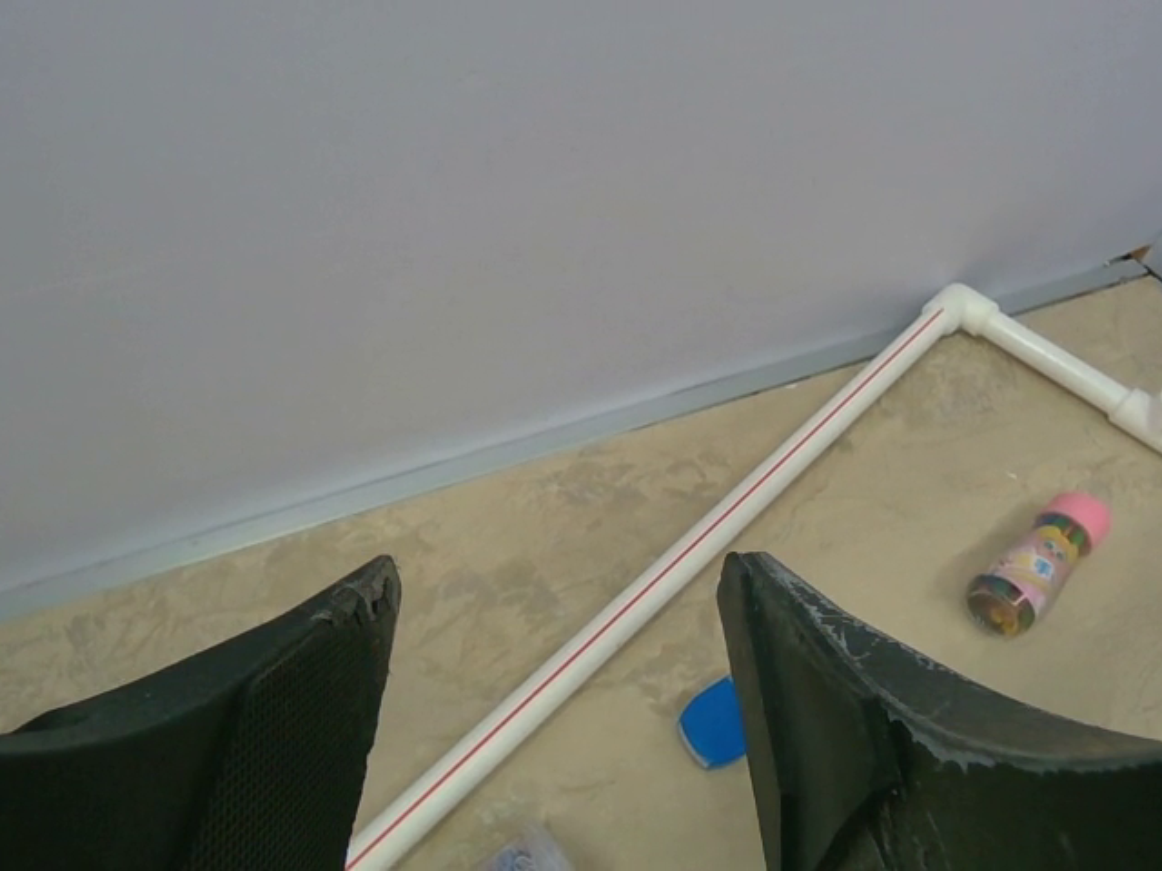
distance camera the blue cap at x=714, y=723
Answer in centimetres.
Maybe 45.9 centimetres.

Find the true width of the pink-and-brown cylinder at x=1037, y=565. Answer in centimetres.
Looks like 4.0 centimetres.

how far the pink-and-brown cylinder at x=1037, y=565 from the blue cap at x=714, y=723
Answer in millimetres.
I'd say 240 millimetres.

